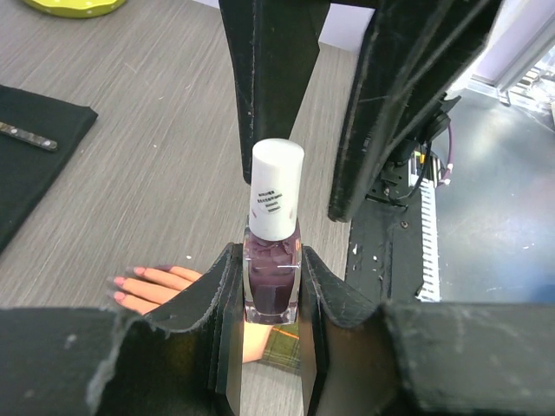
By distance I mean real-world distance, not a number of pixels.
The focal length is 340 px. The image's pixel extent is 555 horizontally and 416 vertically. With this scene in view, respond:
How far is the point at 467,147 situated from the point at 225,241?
1.531 feet

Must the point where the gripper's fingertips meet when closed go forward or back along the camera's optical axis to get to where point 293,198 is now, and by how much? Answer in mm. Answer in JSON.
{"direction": "back", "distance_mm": 42}

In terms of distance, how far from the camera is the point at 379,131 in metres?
0.090

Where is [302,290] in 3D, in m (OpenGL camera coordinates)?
(0.008, -0.026, -0.111)

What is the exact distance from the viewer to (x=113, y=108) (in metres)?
0.486

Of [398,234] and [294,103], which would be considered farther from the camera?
[398,234]

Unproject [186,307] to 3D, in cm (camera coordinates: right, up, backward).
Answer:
(-2.2, -2.3, -8.1)

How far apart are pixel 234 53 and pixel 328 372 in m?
0.084

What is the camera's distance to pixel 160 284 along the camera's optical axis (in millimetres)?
363

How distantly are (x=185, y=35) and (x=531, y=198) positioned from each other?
66.0 centimetres

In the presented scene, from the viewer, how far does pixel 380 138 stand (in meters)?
0.094

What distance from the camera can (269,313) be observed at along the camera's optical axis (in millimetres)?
124

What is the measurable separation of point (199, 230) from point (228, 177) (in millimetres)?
91

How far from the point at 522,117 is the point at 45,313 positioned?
0.855 meters

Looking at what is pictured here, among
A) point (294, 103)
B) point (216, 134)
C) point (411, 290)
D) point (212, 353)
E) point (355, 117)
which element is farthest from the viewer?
point (216, 134)

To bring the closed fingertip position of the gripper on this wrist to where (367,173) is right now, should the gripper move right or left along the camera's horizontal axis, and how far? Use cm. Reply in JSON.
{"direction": "right", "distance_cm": 2.9}

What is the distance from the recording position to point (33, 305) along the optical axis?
13.34 inches

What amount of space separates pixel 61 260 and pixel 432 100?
1.292 feet

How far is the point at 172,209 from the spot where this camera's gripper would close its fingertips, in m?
0.305

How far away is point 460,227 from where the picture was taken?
0.504 meters

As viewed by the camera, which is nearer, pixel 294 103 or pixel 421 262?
pixel 294 103

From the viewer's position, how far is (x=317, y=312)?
0.079m

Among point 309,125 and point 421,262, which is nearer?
point 421,262

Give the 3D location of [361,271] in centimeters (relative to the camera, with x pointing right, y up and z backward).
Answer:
(10.6, -7.9, -43.4)

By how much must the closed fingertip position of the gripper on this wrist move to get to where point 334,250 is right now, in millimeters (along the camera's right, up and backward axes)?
(76, -35, -293)

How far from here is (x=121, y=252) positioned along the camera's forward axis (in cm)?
38.4

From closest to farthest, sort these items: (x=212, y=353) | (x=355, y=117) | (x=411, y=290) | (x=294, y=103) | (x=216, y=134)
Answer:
(x=212, y=353) < (x=355, y=117) < (x=294, y=103) < (x=411, y=290) < (x=216, y=134)
